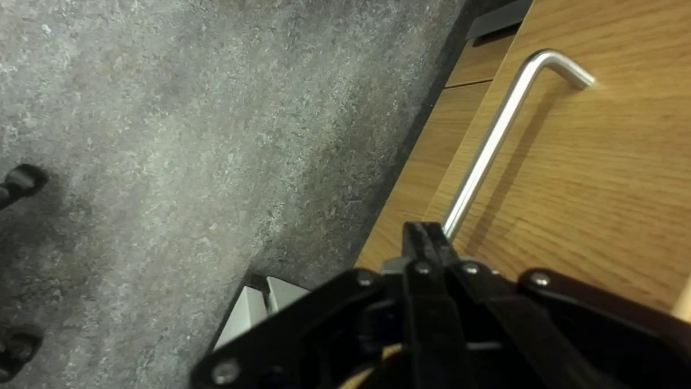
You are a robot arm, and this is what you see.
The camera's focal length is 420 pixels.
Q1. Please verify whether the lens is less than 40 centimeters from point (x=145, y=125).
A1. No.

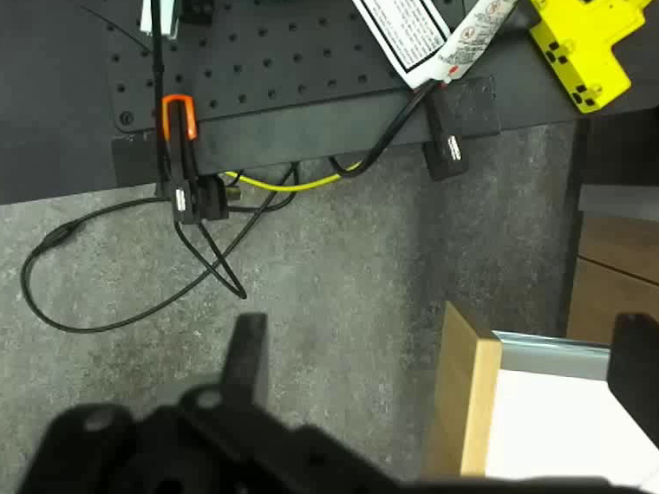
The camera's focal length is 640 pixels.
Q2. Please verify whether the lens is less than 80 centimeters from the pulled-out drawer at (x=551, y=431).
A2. Yes.

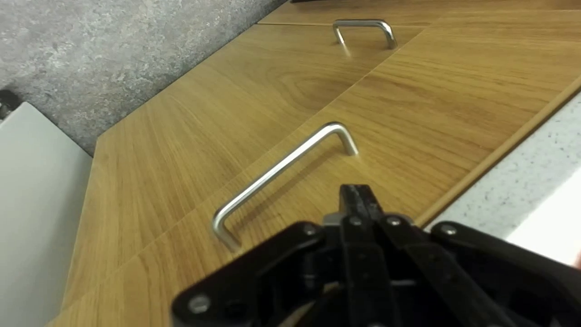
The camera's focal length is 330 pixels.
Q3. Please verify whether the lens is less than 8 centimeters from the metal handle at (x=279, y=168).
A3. No.

